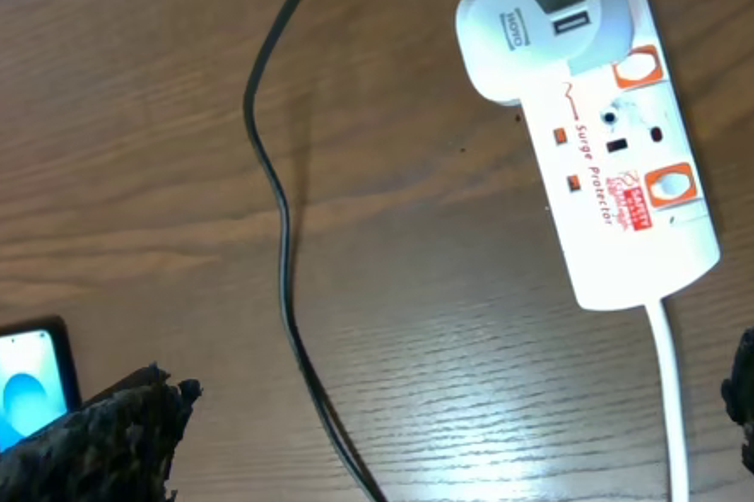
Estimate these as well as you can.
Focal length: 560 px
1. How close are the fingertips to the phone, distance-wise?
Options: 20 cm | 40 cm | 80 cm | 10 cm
40 cm
